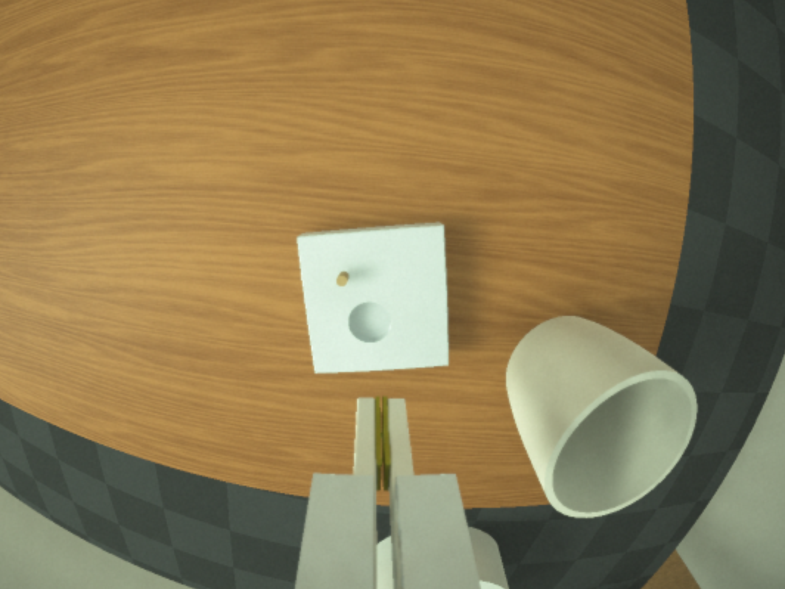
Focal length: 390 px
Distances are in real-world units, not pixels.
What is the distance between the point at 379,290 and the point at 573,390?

9.3 centimetres.

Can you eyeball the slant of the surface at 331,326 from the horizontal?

0°.

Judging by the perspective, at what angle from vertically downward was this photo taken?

16°.

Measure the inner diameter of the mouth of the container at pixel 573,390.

6.7 centimetres.

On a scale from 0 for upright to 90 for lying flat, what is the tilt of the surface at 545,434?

0°.

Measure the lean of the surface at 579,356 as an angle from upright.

2°.

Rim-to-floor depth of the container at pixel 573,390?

7.5 centimetres.

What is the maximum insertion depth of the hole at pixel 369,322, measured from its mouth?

0.6 centimetres.

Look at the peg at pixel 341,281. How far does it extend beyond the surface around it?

0.9 centimetres.

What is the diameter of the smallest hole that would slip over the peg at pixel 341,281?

0.5 centimetres.

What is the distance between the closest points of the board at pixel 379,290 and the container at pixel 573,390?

3.3 centimetres.

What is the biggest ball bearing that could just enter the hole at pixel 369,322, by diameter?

2.0 centimetres.

